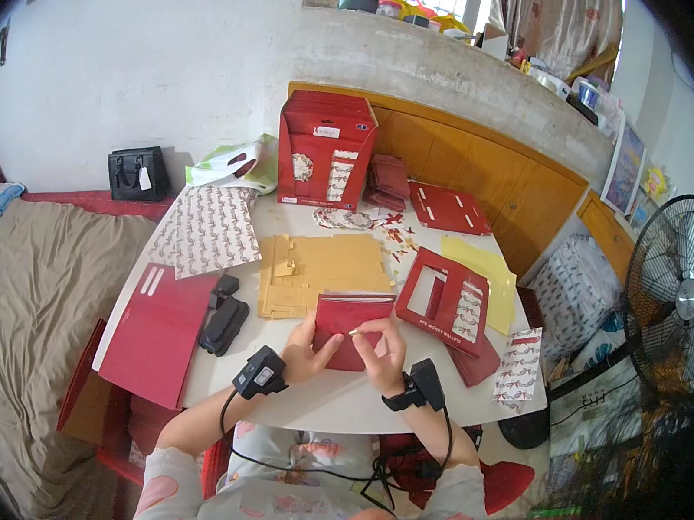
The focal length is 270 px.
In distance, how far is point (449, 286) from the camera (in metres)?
0.534

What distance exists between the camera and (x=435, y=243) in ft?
2.147

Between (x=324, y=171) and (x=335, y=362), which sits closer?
(x=335, y=362)

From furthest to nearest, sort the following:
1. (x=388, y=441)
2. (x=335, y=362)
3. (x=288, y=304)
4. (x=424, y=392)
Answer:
(x=388, y=441), (x=288, y=304), (x=335, y=362), (x=424, y=392)

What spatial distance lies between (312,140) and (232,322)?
1.306ft

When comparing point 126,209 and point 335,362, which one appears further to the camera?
point 126,209

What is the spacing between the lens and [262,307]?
1.472ft

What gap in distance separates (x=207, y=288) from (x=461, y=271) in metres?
0.539

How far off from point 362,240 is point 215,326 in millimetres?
366

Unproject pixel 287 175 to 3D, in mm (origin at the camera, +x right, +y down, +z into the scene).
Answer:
(-136, -197, 585)

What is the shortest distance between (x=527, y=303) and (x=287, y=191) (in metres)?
1.133

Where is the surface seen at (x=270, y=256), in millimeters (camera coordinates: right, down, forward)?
(-153, -8, 520)

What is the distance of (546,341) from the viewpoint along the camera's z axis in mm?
1085

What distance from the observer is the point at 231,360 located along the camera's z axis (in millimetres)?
383

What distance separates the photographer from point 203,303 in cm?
41.6

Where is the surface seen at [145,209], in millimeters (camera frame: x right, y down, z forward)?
(-711, -183, 733)

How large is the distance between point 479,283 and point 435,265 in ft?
0.383

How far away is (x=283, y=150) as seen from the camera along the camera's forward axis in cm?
53.1

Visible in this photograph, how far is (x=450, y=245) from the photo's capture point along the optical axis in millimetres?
664

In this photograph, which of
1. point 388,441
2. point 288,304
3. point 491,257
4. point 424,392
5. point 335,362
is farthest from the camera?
point 491,257

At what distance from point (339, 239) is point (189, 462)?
0.521 m

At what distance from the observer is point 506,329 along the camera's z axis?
510mm

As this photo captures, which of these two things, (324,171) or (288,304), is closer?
(288,304)
